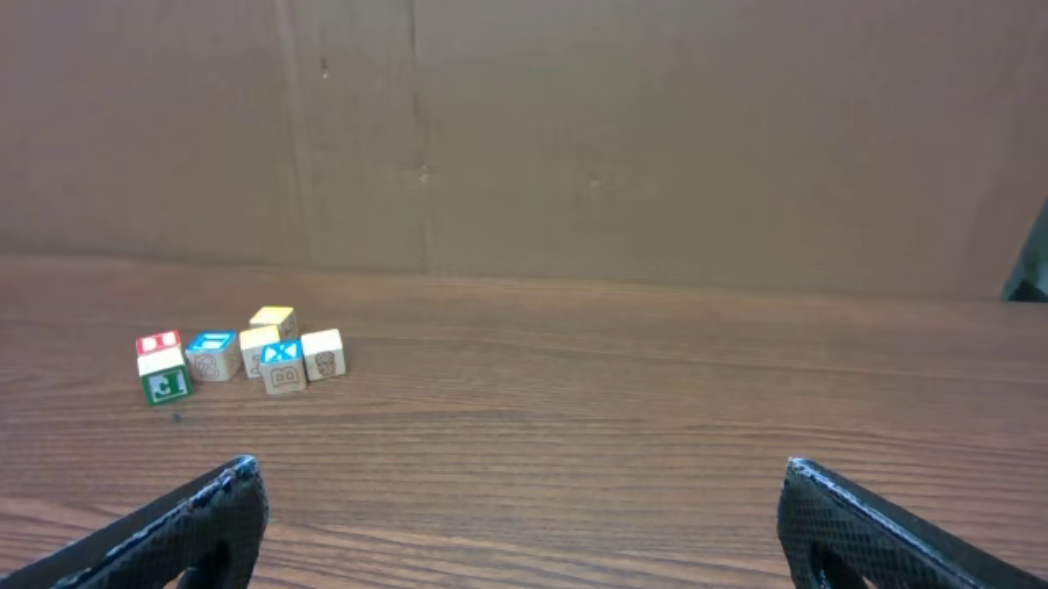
Edge to edge, the pale block at (282, 368) spans 1.3 inches.
The Euclidean distance from the pale block at (282, 368) to the shell-marked block at (161, 365) measures 3.5 inches.
The pale block at (282, 368) sits 16.4 inches from the camera.
